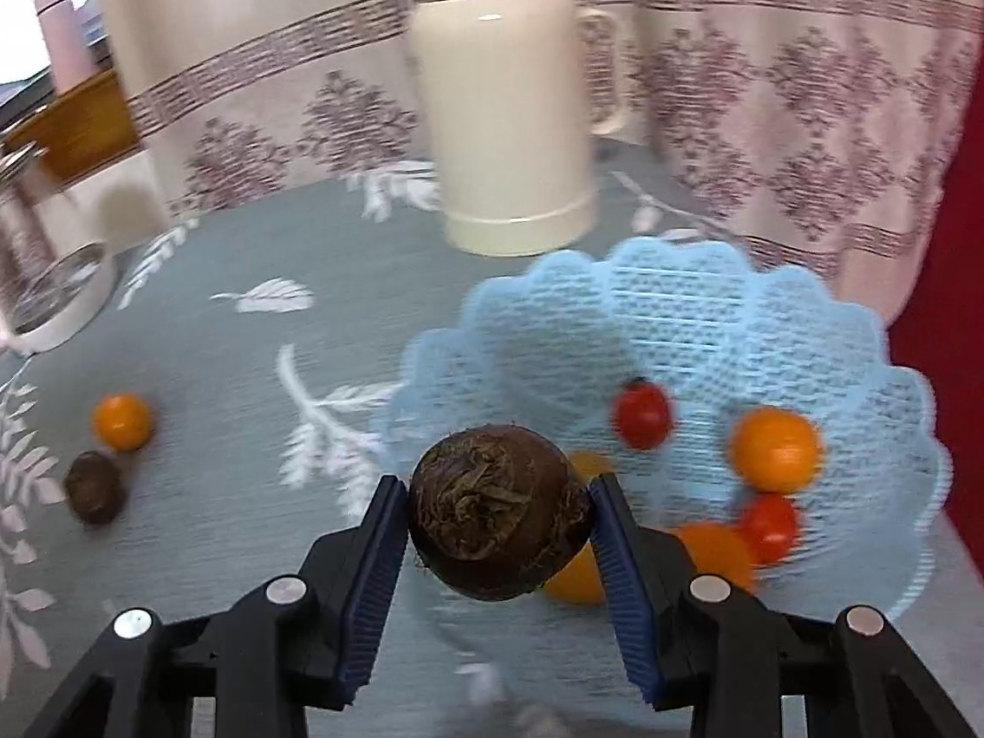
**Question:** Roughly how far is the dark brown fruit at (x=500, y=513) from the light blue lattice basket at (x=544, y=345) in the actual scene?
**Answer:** 16.1 cm

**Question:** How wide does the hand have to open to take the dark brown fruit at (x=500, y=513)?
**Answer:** 3.8 cm

